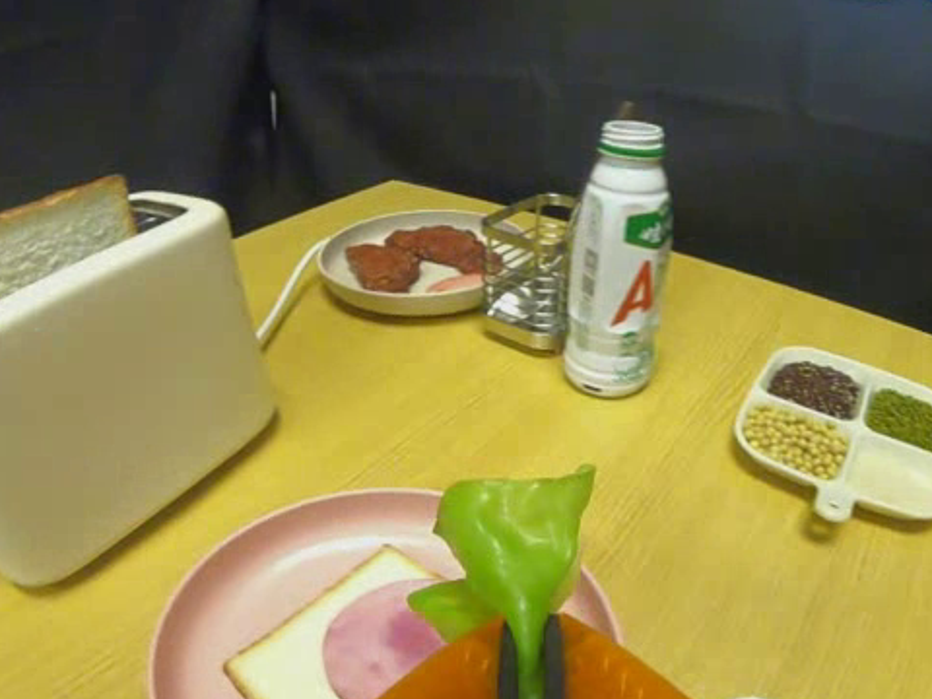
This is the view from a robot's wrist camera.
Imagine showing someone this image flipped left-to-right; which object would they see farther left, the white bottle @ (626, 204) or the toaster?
the white bottle

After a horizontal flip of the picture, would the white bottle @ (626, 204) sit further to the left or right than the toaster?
left

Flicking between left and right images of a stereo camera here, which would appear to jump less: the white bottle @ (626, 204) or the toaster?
the white bottle

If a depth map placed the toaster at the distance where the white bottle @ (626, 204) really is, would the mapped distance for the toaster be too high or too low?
too high

